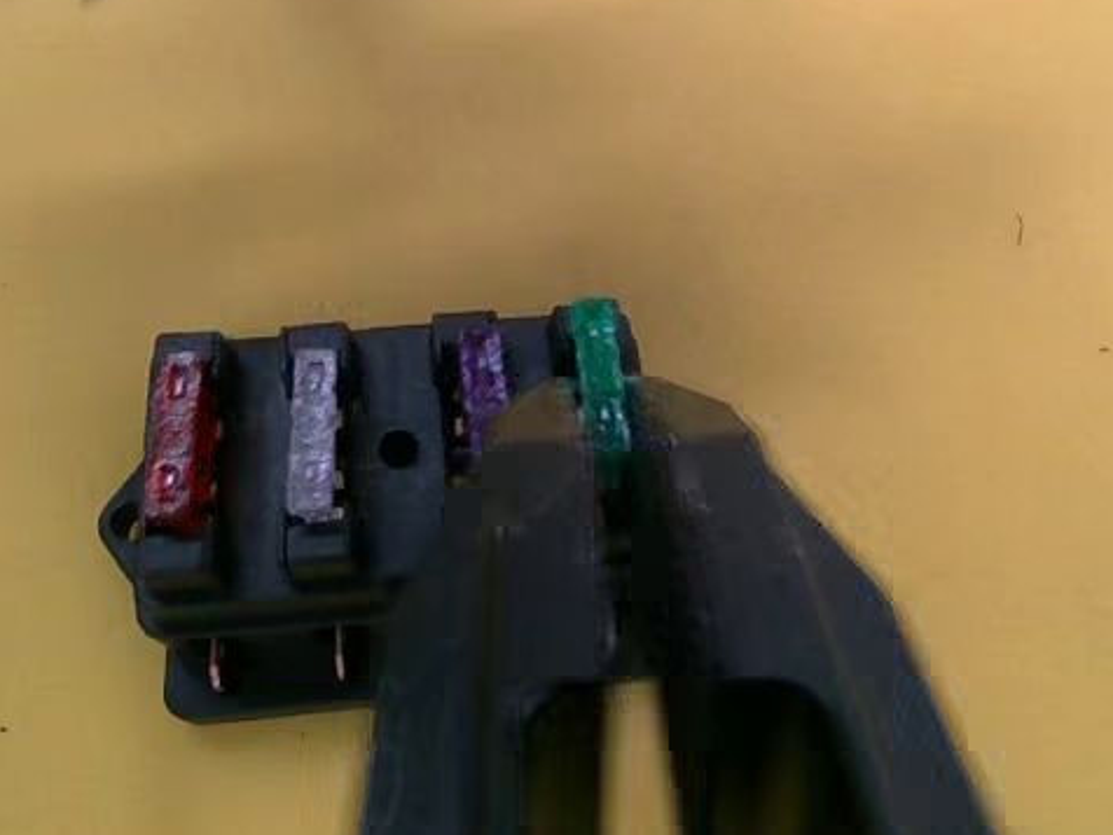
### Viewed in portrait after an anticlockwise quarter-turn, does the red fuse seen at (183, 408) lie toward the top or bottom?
bottom

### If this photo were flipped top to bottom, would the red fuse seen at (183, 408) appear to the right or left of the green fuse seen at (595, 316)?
left

